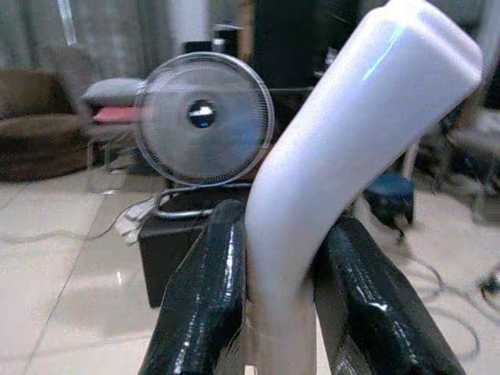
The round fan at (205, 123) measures 42.3 centimetres across.
